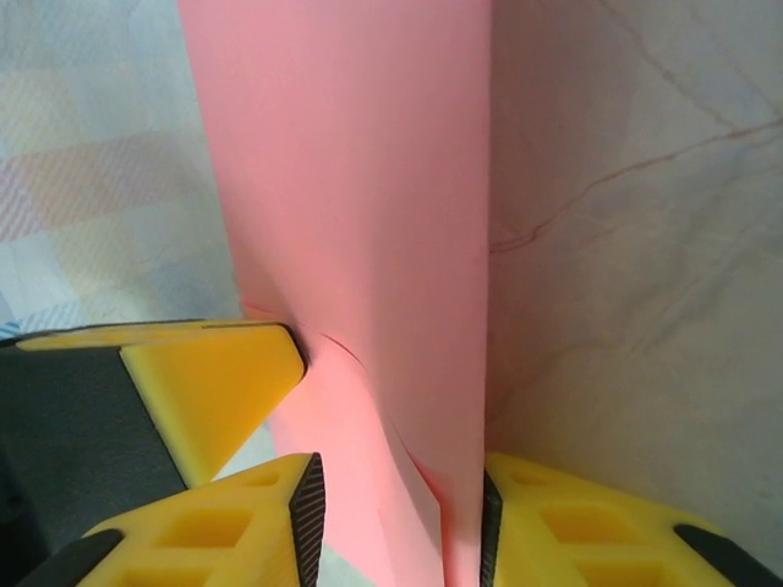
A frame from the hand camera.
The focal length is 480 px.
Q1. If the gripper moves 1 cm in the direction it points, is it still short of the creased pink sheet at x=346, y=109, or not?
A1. yep

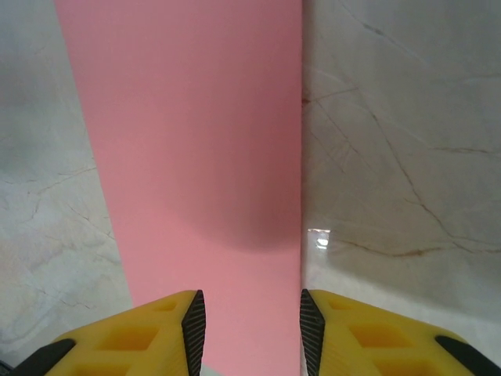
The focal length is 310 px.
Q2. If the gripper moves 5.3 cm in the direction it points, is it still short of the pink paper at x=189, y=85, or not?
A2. nope

